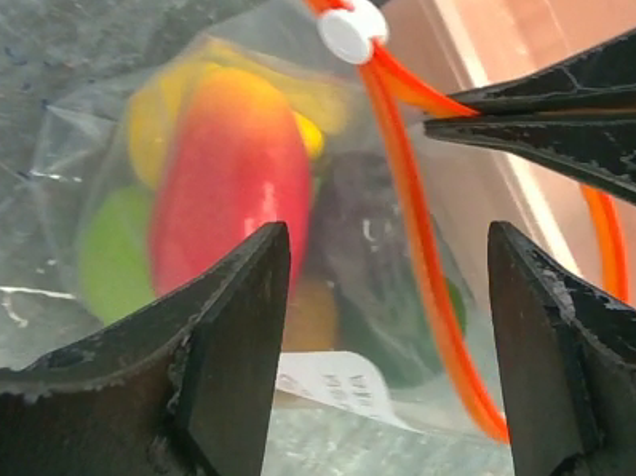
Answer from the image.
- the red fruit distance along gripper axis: 6.0 centimetres
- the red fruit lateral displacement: Left by 5.5 centimetres
